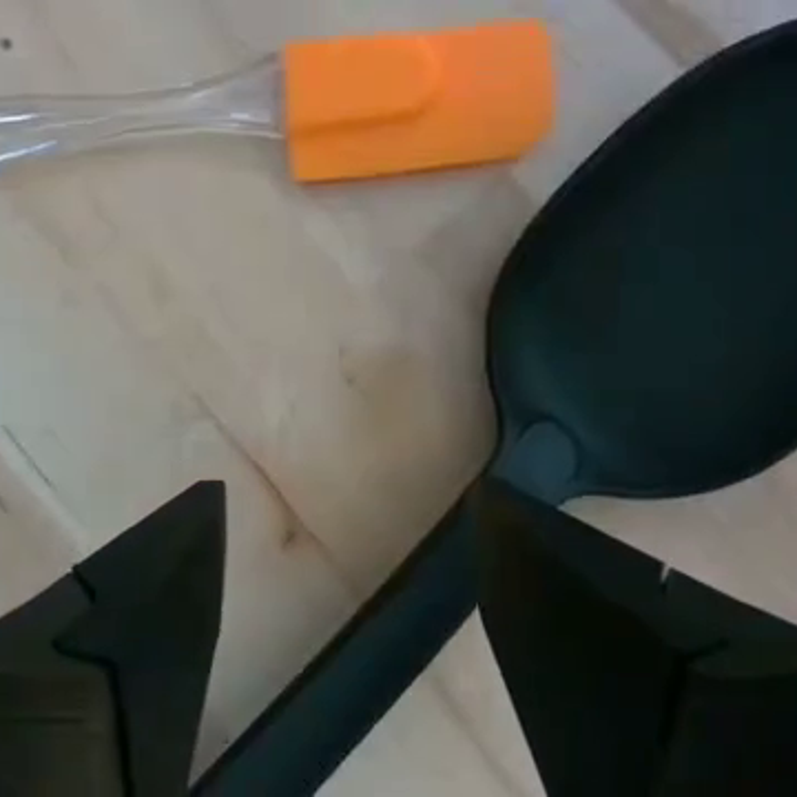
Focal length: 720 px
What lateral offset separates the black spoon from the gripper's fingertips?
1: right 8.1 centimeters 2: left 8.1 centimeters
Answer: 1
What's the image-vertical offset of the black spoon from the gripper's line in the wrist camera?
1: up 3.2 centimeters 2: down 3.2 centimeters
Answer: 1
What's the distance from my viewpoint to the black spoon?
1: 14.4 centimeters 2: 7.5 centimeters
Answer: 1
